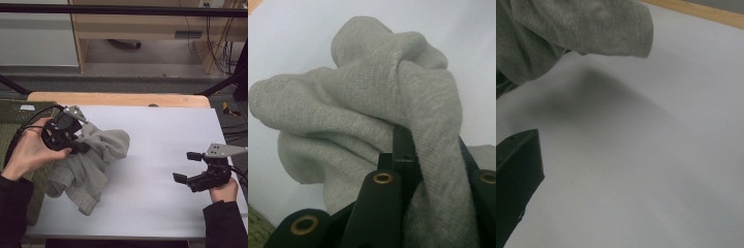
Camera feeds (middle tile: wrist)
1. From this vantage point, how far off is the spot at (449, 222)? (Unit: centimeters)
About 6.6 cm
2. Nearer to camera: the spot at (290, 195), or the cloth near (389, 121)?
The cloth near (389, 121)
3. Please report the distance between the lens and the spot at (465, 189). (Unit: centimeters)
About 6.9 cm
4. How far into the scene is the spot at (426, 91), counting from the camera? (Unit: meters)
About 0.085 m
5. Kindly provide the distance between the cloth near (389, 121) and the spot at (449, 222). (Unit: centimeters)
About 5.6 cm
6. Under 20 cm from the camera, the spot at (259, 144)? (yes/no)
No
